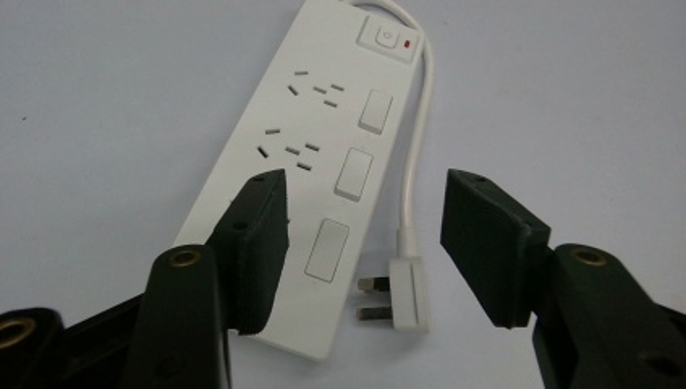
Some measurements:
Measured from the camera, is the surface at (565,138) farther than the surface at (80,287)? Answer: Yes.
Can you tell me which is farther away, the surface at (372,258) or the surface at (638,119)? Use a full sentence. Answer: Comparing the surface at (372,258) with the surface at (638,119), the object at greater depth is the surface at (638,119).
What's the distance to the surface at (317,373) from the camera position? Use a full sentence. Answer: The surface at (317,373) lies at roughly 6.9 in from the camera.
